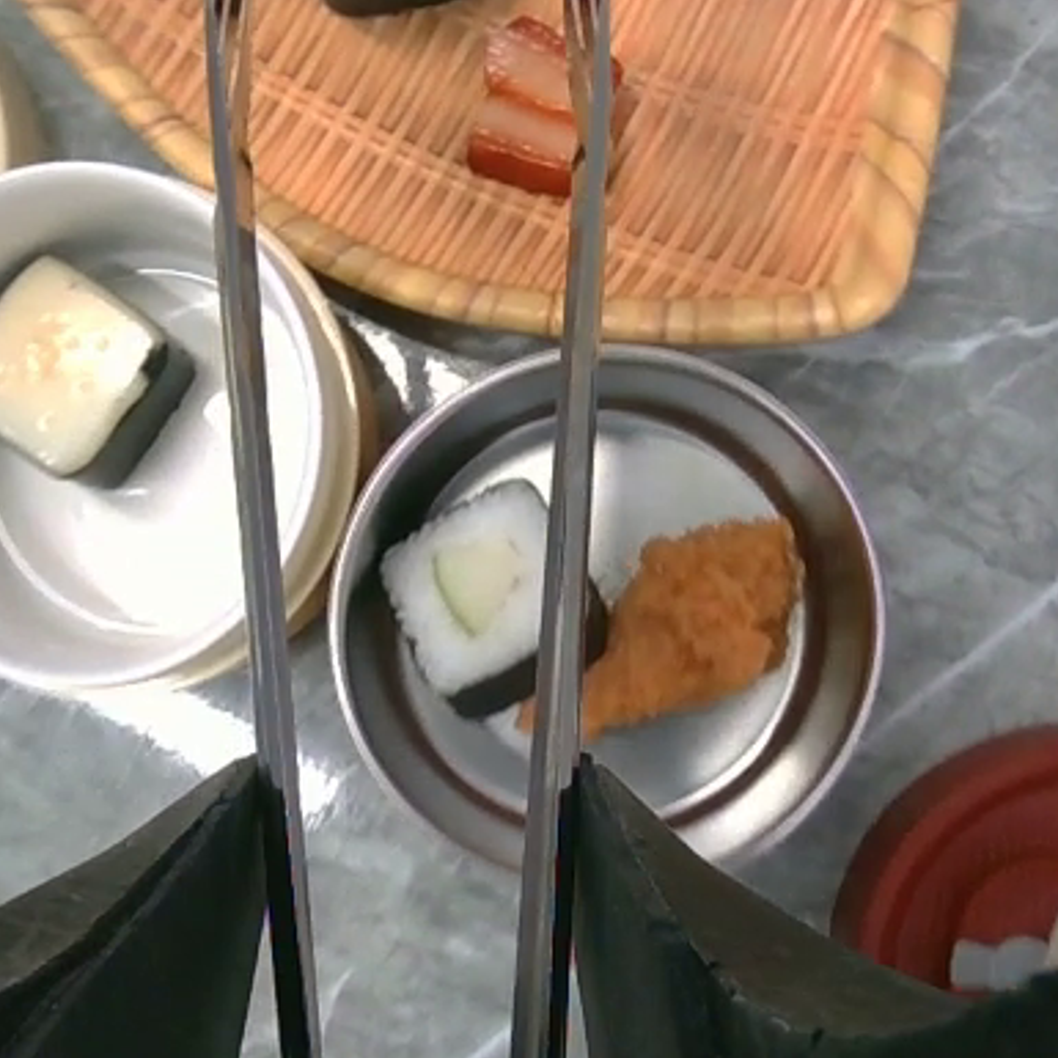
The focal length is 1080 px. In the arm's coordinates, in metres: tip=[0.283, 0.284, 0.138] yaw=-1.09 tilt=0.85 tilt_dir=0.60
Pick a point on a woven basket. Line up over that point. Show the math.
Woven basket: at (779, 136)
Where the gripper would land: (489, 720)
Error right in the image ≈ 0.063 m
Error up in the image ≈ 0.130 m
Image right, in the arm's axes = (cos(yaw), sin(yaw)) = (cos(-1.09), sin(-1.09)) = (0.462, -0.887)
Image up, in the arm's axes = (-sin(yaw), cos(yaw)) = (0.887, 0.462)
Move = error right · image right + error up · image up = 0.063 · (0.462, -0.887) + 0.130 · (0.887, 0.462) = (0.144, 0.004) m
Target = tip + move = (0.283, 0.284) + (0.144, 0.004) = (0.427, 0.288) m
Distance to move = √(0.144² + 0.004²) = 0.144 m
Lined up before moving (within 0.02 m)? 0.144 ≥ 0.02, so no
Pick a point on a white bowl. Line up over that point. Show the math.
White bowl: at (59, 586)
Where the gripper would land: (489, 720)
Error right in the image ≈ -0.109 m
Error up in the image ≈ 0.030 m
Image right, in the arm's axes = (cos(yaw), sin(yaw)) = (cos(-1.09), sin(-1.09)) = (0.462, -0.887)
Image up, in the arm's axes = (-sin(yaw), cos(yaw)) = (0.887, 0.462)
Move = error right · image right + error up · image up = -0.109 · (0.462, -0.887) + 0.030 · (0.887, 0.462) = (-0.024, 0.111) m
Target = tip + move = (0.283, 0.284) + (-0.024, 0.111) = (0.259, 0.395) m
Distance to move = √((-0.024)² + 0.111²) = 0.114 m
Lined up before moving (within 0.02 m)? 0.114 ≥ 0.02, so no
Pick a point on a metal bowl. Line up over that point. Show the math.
Metal bowl: at (699, 449)
Where the gripper would land: (489, 720)
Error right in the image ≈ 0.047 m
Error up in the image ≈ 0.061 m
Image right, in the arm's axes = (cos(yaw), sin(yaw)) = (cos(-1.09), sin(-1.09)) = (0.462, -0.887)
Image up, in the arm's axes = (-sin(yaw), cos(yaw)) = (0.887, 0.462)
Move = error right · image right + error up · image up = 0.047 · (0.462, -0.887) + 0.061 · (0.887, 0.462) = (0.076, -0.014) m
Target = tip + move = (0.283, 0.284) + (0.076, -0.014) = (0.359, 0.270) m
Distance to move = √(0.076² + (-0.014)²) = 0.077 m
Lined up before moving (within 0.02 m)? 0.077 ≥ 0.02, so no
